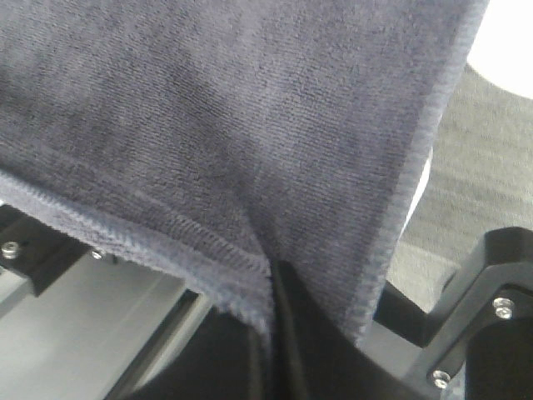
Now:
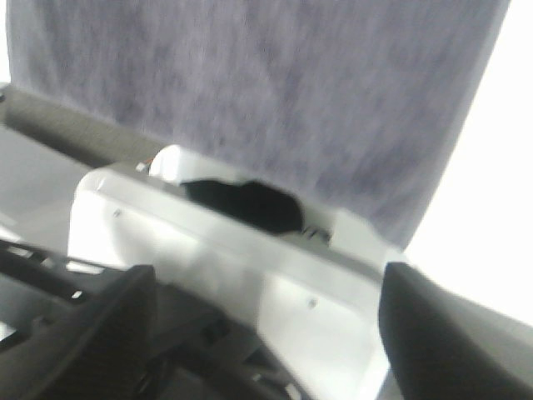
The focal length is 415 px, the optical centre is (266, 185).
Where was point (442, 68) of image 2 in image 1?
out of view
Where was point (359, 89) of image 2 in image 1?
out of view
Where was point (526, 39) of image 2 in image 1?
out of view
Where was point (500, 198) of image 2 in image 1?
out of view
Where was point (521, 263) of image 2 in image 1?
out of view
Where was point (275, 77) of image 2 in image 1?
out of view
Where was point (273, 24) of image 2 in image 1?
out of view
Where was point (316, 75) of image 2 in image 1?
out of view
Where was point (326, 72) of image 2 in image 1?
out of view
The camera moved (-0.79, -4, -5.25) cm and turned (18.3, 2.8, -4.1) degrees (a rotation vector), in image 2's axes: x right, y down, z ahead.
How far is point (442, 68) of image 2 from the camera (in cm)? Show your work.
Match in image 1: out of view, so can't triangulate
Estimated depth ≈ 21.1 cm
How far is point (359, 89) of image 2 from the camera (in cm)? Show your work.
Match in image 1: out of view, so can't triangulate
Estimated depth ≈ 22.8 cm
